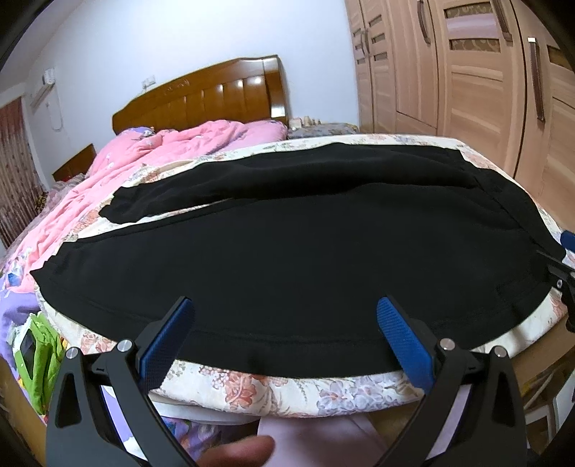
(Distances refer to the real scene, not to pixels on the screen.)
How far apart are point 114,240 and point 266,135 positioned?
1107mm

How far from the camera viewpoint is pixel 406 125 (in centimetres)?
86.7

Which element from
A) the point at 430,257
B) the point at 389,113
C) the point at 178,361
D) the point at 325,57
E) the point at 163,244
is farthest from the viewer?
the point at 325,57

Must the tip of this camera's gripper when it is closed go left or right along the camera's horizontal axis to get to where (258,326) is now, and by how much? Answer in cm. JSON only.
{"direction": "left", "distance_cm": 2.5}

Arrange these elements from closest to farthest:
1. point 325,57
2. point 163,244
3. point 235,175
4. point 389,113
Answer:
point 163,244 < point 235,175 < point 389,113 < point 325,57

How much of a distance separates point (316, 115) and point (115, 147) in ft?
5.554

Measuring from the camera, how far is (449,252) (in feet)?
0.660

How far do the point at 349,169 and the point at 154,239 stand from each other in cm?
31.3

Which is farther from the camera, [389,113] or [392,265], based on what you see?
[389,113]

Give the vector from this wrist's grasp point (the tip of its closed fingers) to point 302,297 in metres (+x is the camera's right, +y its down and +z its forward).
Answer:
(0.014, 0.019, 0.070)

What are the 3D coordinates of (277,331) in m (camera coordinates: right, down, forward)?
(-0.008, 0.079, 0.180)

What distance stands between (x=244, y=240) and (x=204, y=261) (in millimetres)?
55

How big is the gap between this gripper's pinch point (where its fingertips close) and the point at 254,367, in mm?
81

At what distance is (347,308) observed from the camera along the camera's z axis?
0.608 feet

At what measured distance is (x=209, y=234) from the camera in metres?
0.287

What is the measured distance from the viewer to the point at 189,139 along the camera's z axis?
132.0cm

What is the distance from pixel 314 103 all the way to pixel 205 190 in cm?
170.5

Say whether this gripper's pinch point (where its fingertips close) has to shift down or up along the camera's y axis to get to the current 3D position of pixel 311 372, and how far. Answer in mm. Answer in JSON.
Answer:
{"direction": "down", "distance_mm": 70}

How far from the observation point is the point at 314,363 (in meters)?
0.157

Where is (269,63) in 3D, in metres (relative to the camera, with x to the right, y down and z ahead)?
(-0.139, -1.385, 1.347)

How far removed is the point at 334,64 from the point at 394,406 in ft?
6.635

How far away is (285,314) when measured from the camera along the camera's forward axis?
0.190 m

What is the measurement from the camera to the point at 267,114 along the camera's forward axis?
1551 mm

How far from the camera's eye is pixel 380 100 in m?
1.102

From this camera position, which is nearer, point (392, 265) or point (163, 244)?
point (392, 265)

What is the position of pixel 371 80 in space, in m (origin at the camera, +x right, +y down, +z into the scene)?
(0.561, -1.059, 1.134)

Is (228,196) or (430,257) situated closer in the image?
(430,257)
